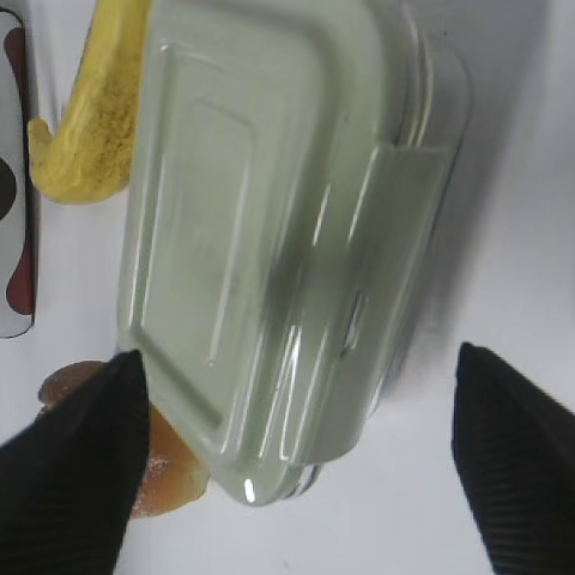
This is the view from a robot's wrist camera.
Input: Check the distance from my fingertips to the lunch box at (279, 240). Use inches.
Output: 1.4
